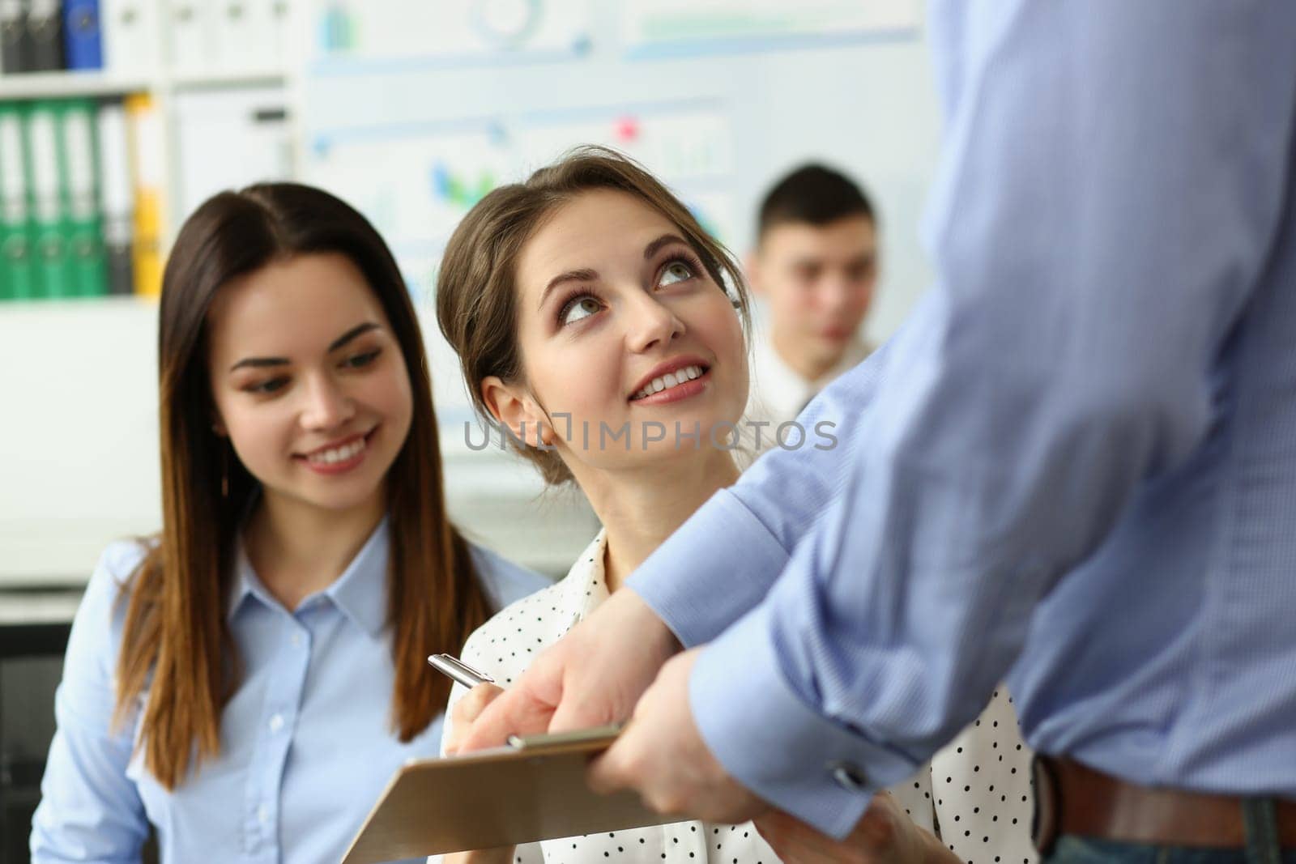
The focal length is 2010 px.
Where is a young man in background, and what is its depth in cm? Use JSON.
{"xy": [809, 291], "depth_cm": 252.1}
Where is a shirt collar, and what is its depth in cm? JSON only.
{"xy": [343, 591], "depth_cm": 155.1}
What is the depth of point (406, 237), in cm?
278.7
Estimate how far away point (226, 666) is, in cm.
155.2
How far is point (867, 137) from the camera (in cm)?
267.9
